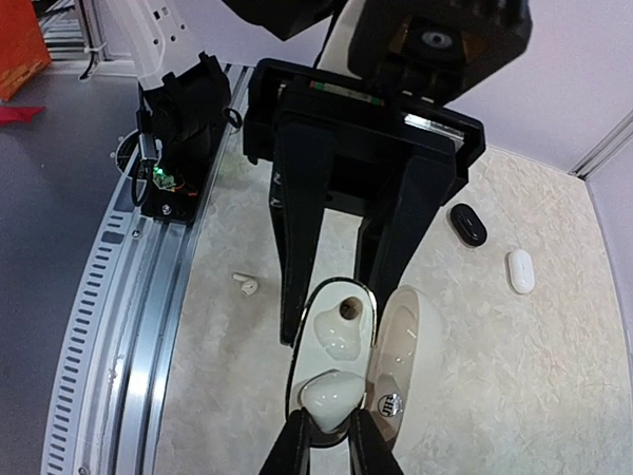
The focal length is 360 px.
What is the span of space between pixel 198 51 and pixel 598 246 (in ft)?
2.367

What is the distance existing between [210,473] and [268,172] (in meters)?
0.365

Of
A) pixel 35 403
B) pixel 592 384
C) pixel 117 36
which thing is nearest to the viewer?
pixel 35 403

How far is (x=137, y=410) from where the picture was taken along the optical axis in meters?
0.305

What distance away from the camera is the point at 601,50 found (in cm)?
40.9

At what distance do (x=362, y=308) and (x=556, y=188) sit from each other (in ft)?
2.172

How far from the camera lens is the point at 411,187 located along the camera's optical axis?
0.125 m

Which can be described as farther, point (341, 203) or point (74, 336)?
point (74, 336)

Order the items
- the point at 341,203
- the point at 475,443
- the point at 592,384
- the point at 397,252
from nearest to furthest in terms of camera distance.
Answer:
the point at 397,252, the point at 341,203, the point at 475,443, the point at 592,384

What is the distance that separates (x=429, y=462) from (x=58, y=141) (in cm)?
64.8

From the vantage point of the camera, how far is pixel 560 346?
1.394ft

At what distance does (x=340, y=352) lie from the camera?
0.335ft

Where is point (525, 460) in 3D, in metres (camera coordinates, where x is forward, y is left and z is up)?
(0.341, -0.264, -0.283)

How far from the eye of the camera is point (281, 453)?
69 millimetres

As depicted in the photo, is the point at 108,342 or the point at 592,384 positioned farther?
the point at 592,384

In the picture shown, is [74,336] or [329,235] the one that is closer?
[74,336]

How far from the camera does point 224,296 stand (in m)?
0.381

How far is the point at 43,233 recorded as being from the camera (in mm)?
365

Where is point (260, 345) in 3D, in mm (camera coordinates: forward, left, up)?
(363, 59, -113)

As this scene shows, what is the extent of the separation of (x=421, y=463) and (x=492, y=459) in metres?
0.097

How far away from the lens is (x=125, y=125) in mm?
463

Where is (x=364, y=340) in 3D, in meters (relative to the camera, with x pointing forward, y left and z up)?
(0.104, -0.014, -0.031)

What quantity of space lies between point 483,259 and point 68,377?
0.540 m
